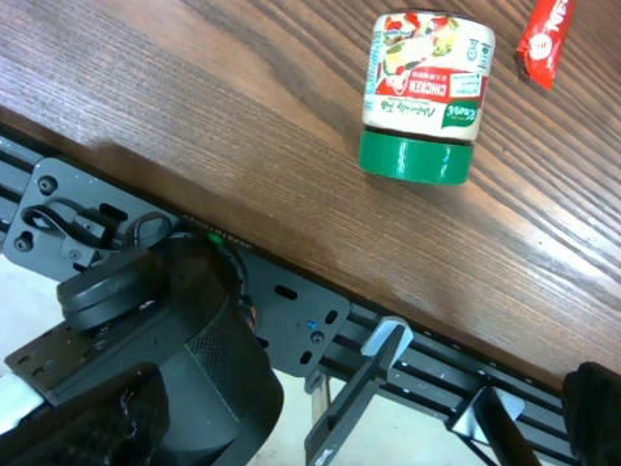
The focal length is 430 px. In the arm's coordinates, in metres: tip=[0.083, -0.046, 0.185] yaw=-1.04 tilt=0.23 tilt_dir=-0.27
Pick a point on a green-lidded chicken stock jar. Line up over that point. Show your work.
Green-lidded chicken stock jar: pixel (432, 46)
Spot straight below the gripper: (322, 197)
Gap right in the image: about 0.052 m
Gap up in the image: about 0.088 m
Image right, in the arm's axes = (cos(yaw), sin(yaw)) = (cos(-1.04), sin(-1.04)) = (0.506, -0.862)
Image up, in the arm's axes = (-sin(yaw), cos(yaw)) = (0.862, 0.506)
Move = gap right * image right + gap up * image up = 0.052 * (0.506, -0.862) + 0.088 * (0.862, 0.506) = (0.102, 0.000) m
Goal = tip + move = (0.083, -0.046) + (0.102, 0.000) = (0.185, -0.046) m
Distance to move = sqrt(0.102^2 + 0.000^2) = 0.102 m
Lined up before moving (within 0.02 m)? 0.102 >= 0.02, so no
